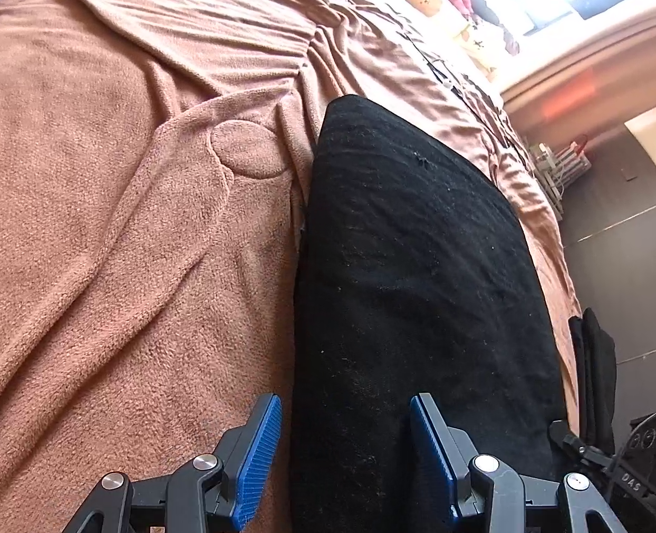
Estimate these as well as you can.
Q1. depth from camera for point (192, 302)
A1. ~0.131 m

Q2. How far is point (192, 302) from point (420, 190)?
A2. ~0.128 m

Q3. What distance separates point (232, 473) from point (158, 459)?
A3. ~0.048 m

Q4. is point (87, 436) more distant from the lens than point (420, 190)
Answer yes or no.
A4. no

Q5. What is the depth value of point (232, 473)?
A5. ~0.066 m

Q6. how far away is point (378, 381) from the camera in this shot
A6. ~0.112 m

